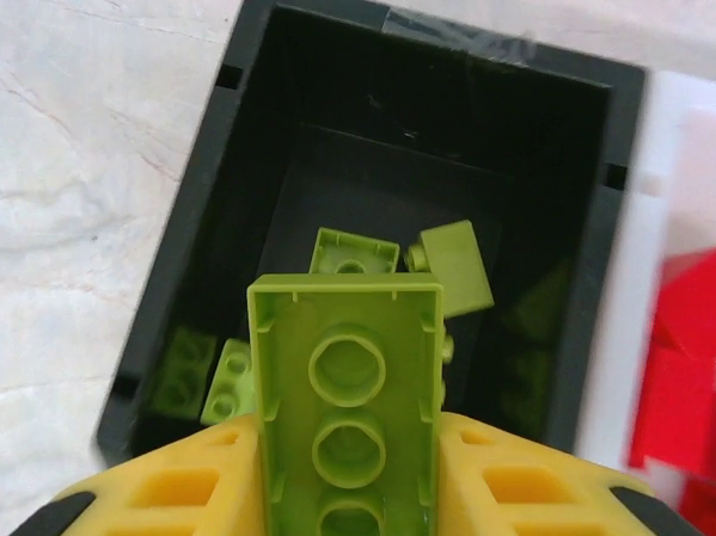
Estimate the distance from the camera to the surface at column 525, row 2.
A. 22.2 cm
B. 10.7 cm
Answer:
A. 22.2 cm
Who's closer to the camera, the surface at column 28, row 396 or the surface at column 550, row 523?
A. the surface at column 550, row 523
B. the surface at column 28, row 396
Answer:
A. the surface at column 550, row 523
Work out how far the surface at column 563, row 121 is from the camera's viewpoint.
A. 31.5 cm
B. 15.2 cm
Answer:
B. 15.2 cm
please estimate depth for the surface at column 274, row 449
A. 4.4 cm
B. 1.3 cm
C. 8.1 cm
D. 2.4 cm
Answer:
C. 8.1 cm
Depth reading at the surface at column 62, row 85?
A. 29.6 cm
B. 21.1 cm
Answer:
B. 21.1 cm
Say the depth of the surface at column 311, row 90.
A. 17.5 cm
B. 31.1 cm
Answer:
A. 17.5 cm
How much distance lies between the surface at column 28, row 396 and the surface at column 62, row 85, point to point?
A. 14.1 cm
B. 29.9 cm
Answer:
A. 14.1 cm
